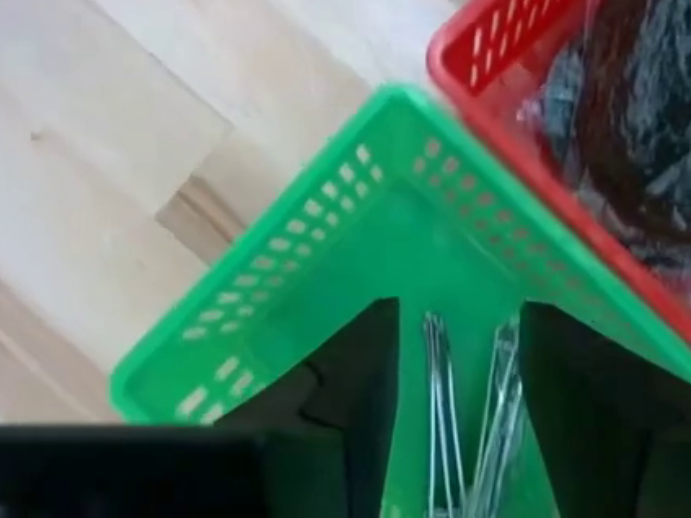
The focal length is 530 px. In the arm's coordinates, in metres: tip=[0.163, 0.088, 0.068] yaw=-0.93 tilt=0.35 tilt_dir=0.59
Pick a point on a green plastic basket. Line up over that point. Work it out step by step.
Green plastic basket: at (403, 222)
Going straight down, the gripper lands at: (435, 276)
Offset right in the image ≈ -0.012 m
Offset up in the image ≈ 0.019 m
Image right, in the arm's axes = (cos(yaw), sin(yaw)) = (cos(-0.93), sin(-0.93)) = (0.598, -0.802)
Image up, in the arm's axes = (-sin(yaw), cos(yaw)) = (0.802, 0.598)
Move = offset right × image right + offset up × image up = -0.012 × (0.598, -0.802) + 0.019 × (0.802, 0.598) = (0.008, 0.021) m
Target = tip + move = (0.163, 0.088) + (0.008, 0.021) = (0.171, 0.109) m
Length of the move = √(0.008² + 0.021²) = 0.022 m
Lined up already (within 0.02 m)? 0.022 ≥ 0.02, so no
